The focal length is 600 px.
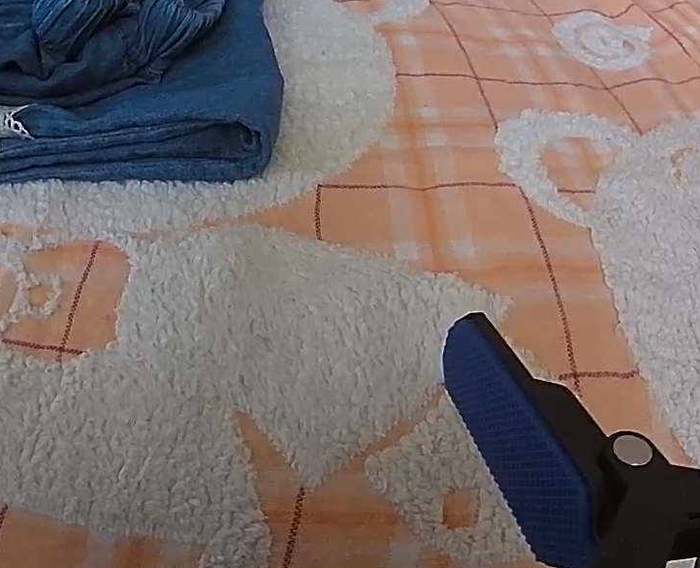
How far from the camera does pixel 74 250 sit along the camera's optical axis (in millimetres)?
186

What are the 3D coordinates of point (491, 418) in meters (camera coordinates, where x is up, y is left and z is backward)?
(-0.024, -0.025, -0.101)

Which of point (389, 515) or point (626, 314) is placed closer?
point (389, 515)

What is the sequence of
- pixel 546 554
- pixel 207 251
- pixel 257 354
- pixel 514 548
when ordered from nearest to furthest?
pixel 546 554, pixel 514 548, pixel 257 354, pixel 207 251

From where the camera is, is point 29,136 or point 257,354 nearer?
point 257,354

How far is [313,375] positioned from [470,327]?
0.219 ft

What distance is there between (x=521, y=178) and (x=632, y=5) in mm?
216

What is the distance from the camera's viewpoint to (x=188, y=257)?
18.9 cm

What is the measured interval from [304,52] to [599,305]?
18.2 centimetres

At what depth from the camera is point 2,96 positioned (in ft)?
0.649

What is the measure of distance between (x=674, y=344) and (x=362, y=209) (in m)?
0.119

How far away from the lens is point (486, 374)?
0.104 meters

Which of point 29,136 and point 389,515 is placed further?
point 29,136

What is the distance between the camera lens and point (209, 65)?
0.774 ft

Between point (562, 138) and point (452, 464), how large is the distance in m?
0.152

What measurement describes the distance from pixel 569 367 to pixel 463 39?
19.4cm

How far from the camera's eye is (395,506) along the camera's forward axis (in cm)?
14.8

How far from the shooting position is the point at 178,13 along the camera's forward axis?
0.221 metres

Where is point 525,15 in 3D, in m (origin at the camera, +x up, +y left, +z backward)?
(0.149, -0.112, -0.319)

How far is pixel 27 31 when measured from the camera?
0.640 ft

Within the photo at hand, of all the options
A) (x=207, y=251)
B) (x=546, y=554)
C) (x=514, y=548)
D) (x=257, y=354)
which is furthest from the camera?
(x=207, y=251)

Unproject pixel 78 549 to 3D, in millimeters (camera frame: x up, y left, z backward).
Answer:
(-73, 65, -134)

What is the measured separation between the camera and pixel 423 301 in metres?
0.184
